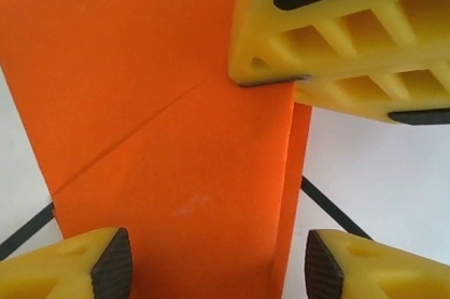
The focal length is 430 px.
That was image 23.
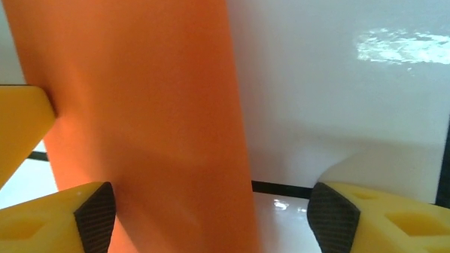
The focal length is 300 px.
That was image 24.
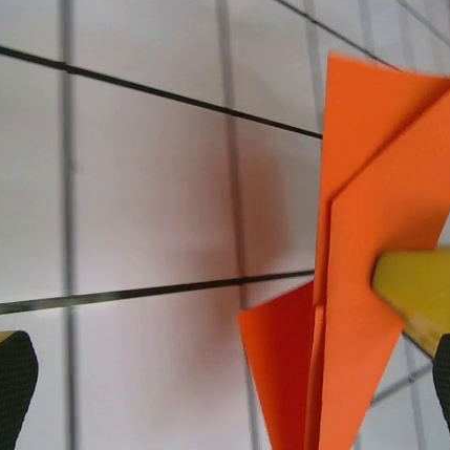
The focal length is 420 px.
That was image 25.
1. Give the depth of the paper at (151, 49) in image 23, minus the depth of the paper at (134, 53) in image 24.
6.0 cm.
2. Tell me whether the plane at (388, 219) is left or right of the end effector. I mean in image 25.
Right.
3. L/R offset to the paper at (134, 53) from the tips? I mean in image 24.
Left: 2.4 cm.
